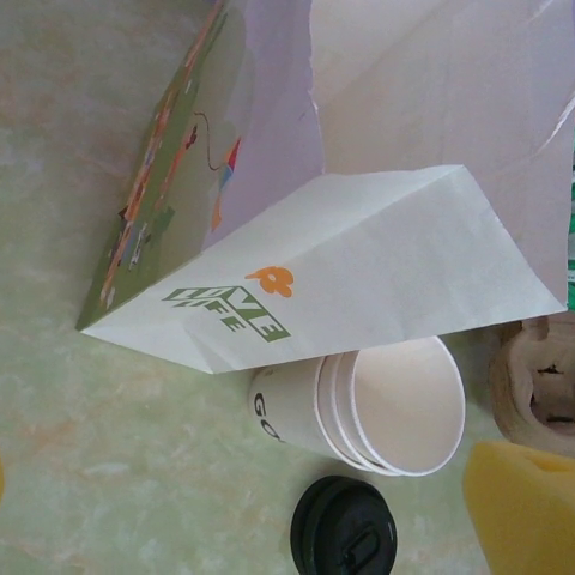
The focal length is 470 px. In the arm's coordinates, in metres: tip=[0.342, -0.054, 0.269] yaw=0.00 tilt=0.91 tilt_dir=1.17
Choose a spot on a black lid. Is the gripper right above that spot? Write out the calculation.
Black lid: pixel (342, 530)
Spot straight below the gripper: (63, 432)
Offset right in the picture: about 0.201 m
Offset up in the picture: about -0.066 m
Picture right, in the arm's axes = (cos(yaw), sin(yaw)) = (cos(0.00), sin(0.00)) = (1.000, 0.000)
Picture up, in the arm's axes = (-sin(yaw), cos(yaw)) = (0.000, 1.000)
Move = offset right * picture right + offset up * picture up = 0.201 * (1.000, 0.000) + (-0.066) * (0.000, 1.000) = (0.201, -0.066) m
New position = tip + move = (0.342, -0.054) + (0.201, -0.066) = (0.543, -0.120) m
Length of the move = sqrt(0.201^2 + (-0.066)^2) = 0.212 m
Lined up (within 0.02 m)? 0.212 >= 0.02, so no
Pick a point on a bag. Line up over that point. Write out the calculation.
Bag: pixel (304, 218)
Spot straight below the gripper: (63, 432)
Offset right in the picture: about 0.035 m
Offset up in the picture: about 0.065 m
Picture right, in the arm's axes = (cos(yaw), sin(yaw)) = (cos(0.00), sin(0.00)) = (1.000, 0.000)
Picture up, in the arm's axes = (-sin(yaw), cos(yaw)) = (0.000, 1.000)
Move = offset right * picture right + offset up * picture up = 0.035 * (1.000, 0.000) + 0.065 * (0.000, 1.000) = (0.035, 0.065) m
New position = tip + move = (0.342, -0.054) + (0.035, 0.065) = (0.377, 0.011) m
Length of the move = sqrt(0.035^2 + 0.065^2) = 0.074 m
Already lined up (within 0.02 m)? 0.074 >= 0.02, so no
